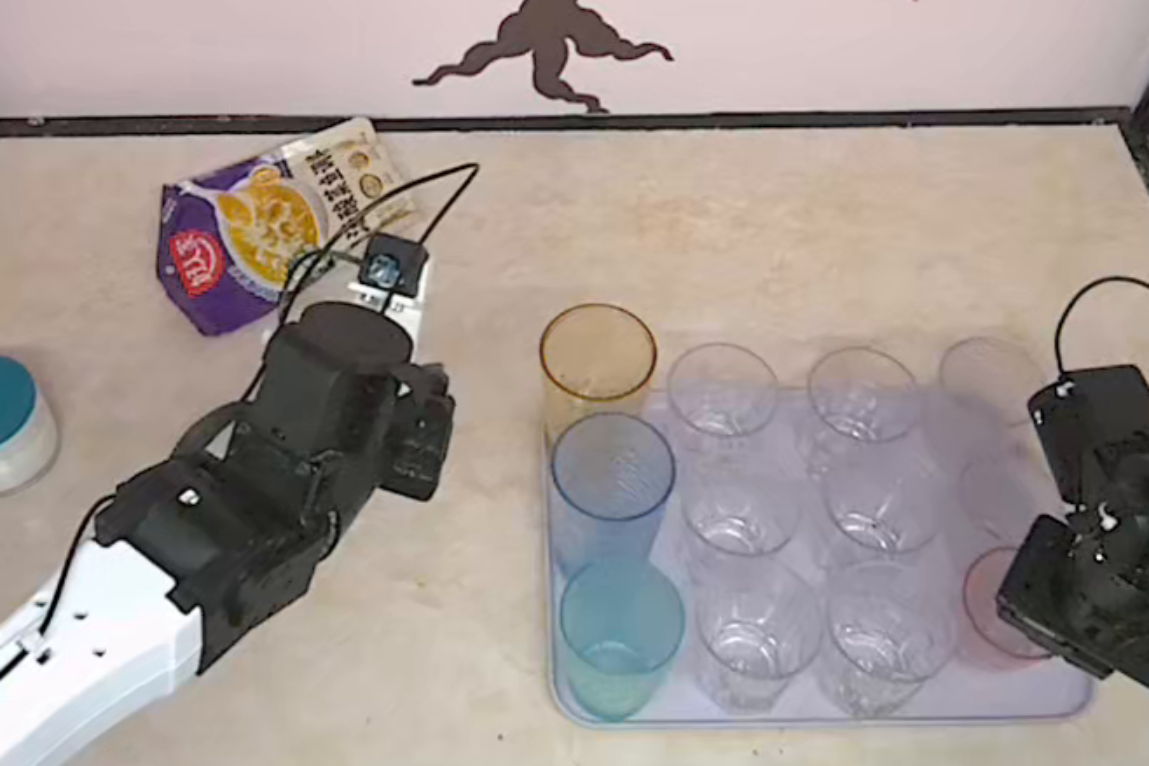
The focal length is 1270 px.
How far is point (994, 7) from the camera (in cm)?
119.4
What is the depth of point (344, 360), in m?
0.580
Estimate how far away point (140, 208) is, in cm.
115.8
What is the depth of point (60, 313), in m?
1.098
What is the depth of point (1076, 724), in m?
0.870
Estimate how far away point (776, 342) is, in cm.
107.8
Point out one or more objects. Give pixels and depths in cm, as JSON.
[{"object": "clear glass back row", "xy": [884, 505], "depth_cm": 90.2}, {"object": "clear glass", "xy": [889, 642], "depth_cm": 89.3}, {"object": "teal frosted glass", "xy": [617, 622], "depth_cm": 88.8}, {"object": "yellow tall glass", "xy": [603, 360], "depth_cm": 90.5}, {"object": "blue tall glass", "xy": [605, 501], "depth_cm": 81.8}]
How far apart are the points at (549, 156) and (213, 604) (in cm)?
74.2
